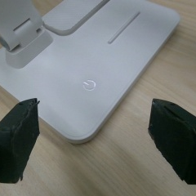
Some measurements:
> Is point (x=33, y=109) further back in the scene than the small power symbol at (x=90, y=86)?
Nope.
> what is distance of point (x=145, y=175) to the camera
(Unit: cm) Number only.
12.0
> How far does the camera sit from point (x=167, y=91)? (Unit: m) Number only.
0.154
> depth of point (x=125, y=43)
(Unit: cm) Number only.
16.9
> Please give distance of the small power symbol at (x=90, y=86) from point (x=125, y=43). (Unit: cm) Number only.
5.6
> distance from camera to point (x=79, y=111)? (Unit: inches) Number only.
5.5
